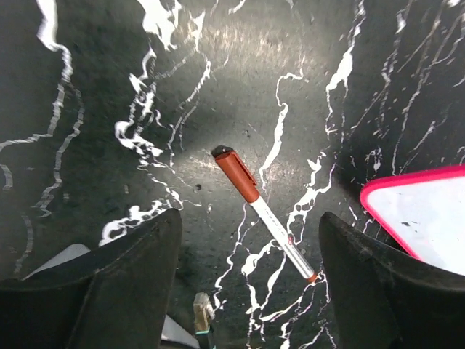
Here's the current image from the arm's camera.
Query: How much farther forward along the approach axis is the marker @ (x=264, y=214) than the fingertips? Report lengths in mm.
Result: 47 millimeters
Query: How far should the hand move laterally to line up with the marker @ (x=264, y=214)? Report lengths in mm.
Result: Right 10 millimeters
